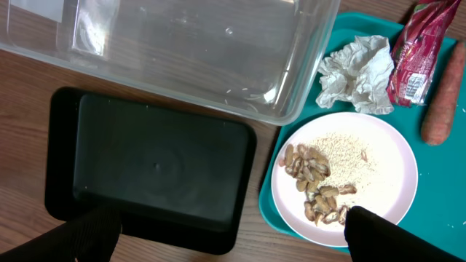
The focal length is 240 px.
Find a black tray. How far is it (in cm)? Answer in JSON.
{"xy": [151, 160], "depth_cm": 34.6}
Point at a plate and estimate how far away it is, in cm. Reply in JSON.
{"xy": [376, 132], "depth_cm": 30.4}
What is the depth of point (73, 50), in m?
0.320
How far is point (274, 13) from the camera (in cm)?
30.0
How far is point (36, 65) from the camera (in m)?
0.334
